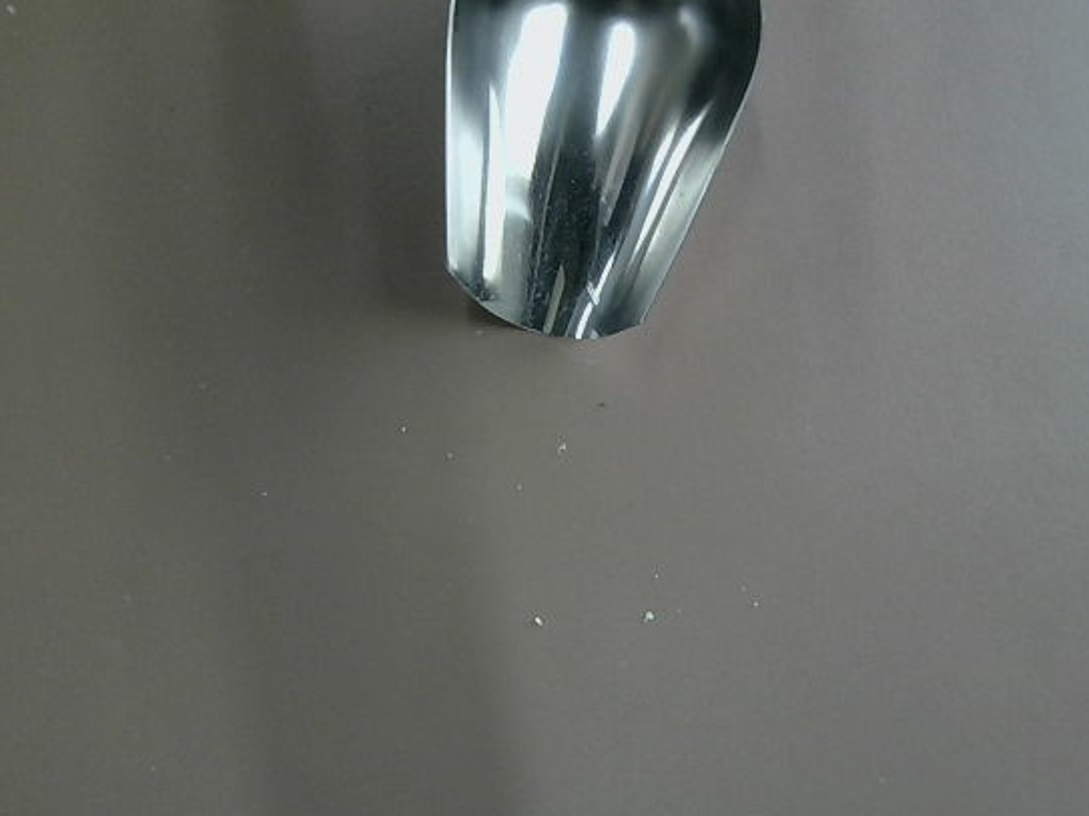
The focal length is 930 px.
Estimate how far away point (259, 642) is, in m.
0.332
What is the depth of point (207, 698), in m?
0.332
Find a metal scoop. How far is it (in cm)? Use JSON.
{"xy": [606, 35], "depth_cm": 29.9}
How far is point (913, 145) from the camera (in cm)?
33.0
